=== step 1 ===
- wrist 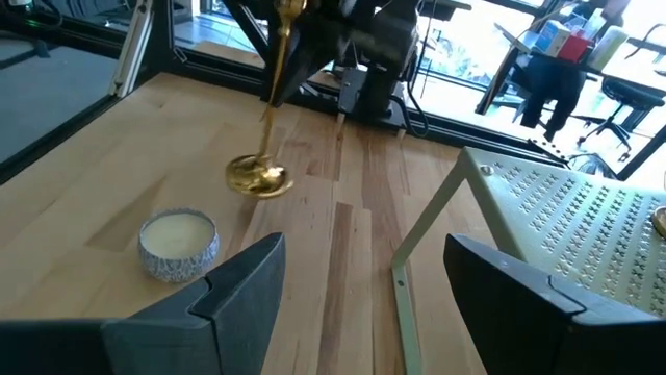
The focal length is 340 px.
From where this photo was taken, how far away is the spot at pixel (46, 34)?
Approx. 52.7 centimeters.

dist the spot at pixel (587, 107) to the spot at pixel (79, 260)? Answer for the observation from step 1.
Approx. 406.3 centimeters.

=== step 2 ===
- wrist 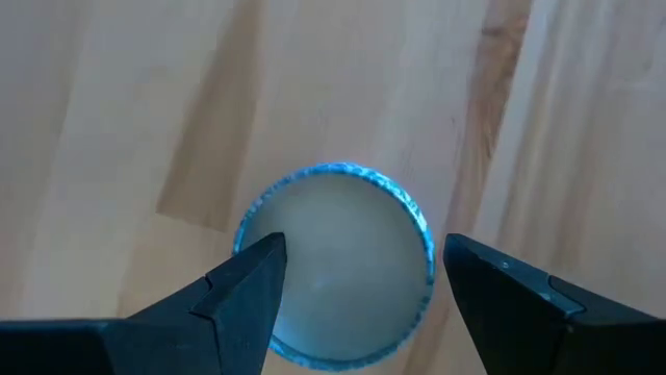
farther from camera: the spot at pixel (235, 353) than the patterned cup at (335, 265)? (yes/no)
No.

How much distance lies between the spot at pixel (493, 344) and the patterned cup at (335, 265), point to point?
Approx. 4.9 centimeters.

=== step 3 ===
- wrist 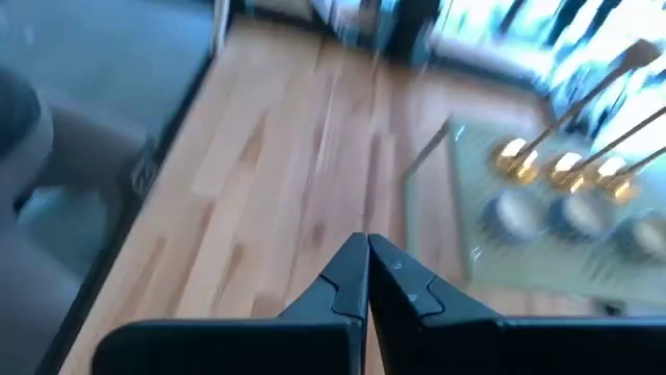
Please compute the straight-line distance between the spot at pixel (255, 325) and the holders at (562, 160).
Approx. 51.7 centimeters.

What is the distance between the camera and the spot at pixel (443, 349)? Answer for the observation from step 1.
Approx. 29.3 centimeters.

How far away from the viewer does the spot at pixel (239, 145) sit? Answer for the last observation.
Approx. 54.4 centimeters.

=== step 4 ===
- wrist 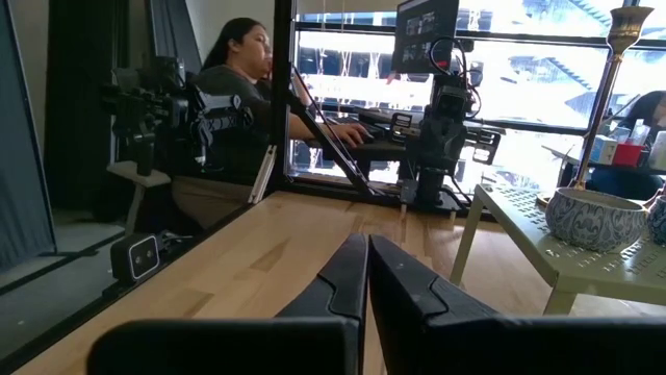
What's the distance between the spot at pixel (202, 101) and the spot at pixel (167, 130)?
Approx. 11.1 centimeters.

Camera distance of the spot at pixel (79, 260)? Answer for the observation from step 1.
Approx. 27.2 centimeters.

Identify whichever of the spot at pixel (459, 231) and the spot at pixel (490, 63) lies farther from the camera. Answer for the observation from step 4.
The spot at pixel (490, 63).

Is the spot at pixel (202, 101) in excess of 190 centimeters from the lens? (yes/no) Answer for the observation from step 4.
No.

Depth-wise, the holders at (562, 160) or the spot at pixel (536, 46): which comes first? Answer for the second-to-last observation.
The holders at (562, 160).

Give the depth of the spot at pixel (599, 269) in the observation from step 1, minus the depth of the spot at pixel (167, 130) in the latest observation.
-62.0 centimeters.

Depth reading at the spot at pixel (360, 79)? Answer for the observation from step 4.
Approx. 317.3 centimeters.

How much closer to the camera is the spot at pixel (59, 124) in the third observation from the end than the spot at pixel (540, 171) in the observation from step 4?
296.5 centimeters.

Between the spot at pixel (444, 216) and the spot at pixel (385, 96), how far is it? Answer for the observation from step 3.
Approx. 26.5 centimeters.

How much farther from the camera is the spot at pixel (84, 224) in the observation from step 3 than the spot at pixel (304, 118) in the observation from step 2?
33.3 centimeters.

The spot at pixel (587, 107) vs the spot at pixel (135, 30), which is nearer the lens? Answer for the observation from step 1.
The spot at pixel (135, 30).

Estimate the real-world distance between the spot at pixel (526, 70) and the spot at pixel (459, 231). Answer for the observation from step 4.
Approx. 308.8 centimeters.

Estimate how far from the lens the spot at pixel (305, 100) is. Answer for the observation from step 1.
Approx. 56.5 centimeters.

